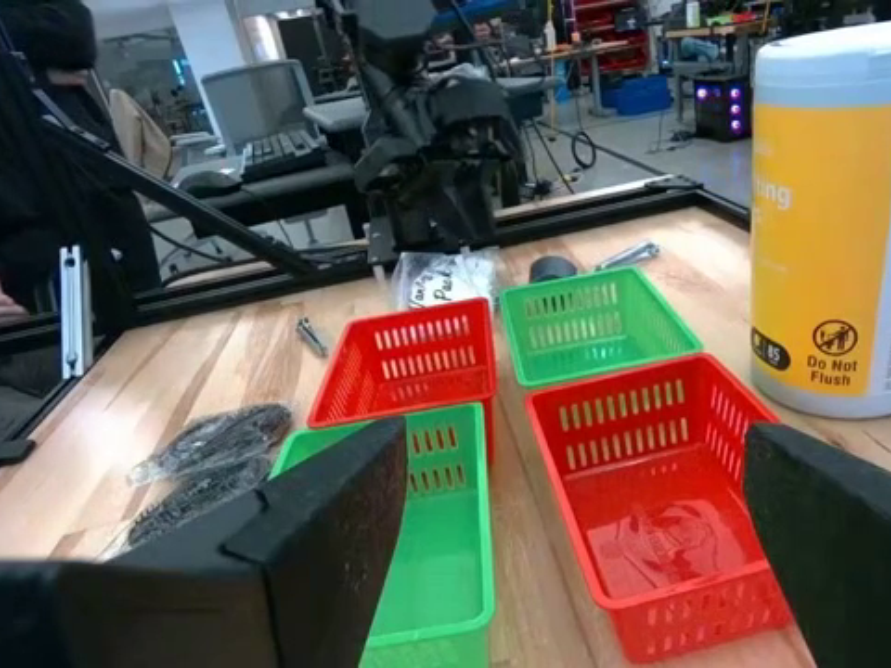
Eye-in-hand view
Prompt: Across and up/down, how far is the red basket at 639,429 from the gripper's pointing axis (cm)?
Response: Move 6.2 cm to the right and 12.4 cm down.

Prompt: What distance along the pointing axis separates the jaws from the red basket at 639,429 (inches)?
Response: Roughly 8.8 in ahead of the tips.

